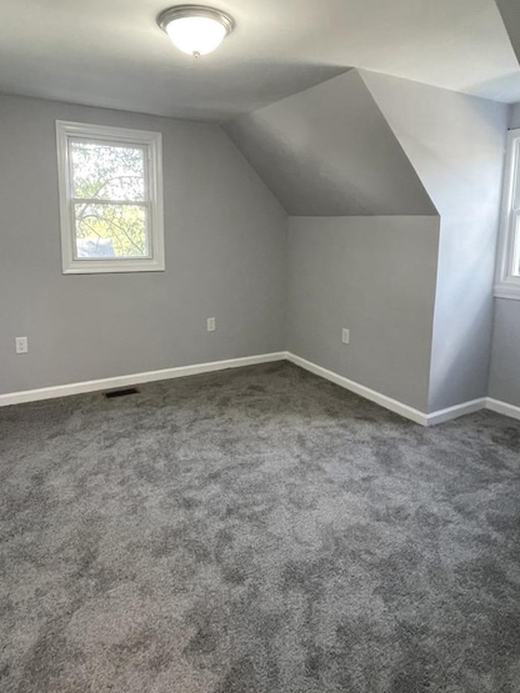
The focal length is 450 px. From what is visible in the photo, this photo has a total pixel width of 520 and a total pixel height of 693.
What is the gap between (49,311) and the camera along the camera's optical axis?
11.2 ft

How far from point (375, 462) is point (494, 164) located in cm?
220

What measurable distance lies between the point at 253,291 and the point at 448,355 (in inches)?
74.1

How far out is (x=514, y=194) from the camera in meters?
3.18

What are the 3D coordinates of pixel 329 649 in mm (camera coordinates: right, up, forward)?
(222, -985, 1606)

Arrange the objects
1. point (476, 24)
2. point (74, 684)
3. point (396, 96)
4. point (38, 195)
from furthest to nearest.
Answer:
point (38, 195), point (396, 96), point (476, 24), point (74, 684)

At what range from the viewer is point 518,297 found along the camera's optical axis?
325cm

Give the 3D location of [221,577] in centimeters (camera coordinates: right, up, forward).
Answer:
(-16, -90, 188)

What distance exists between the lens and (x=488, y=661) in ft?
5.23

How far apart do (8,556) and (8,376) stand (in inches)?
69.7

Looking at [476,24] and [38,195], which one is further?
[38,195]

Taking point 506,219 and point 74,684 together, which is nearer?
point 74,684

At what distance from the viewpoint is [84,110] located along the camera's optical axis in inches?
124

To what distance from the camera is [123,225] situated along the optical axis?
3.58 m

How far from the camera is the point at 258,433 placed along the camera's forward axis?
3.09 meters

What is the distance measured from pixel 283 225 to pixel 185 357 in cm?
162

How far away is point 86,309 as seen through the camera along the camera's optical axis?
3.55 m

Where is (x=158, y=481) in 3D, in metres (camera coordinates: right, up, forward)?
(-0.56, -0.72, 2.51)

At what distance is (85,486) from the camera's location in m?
2.44

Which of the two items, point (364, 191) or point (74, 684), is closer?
point (74, 684)

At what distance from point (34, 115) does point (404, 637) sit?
365 centimetres

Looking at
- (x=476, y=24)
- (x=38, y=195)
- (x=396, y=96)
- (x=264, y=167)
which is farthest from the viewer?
(x=264, y=167)

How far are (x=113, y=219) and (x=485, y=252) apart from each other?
9.40 ft
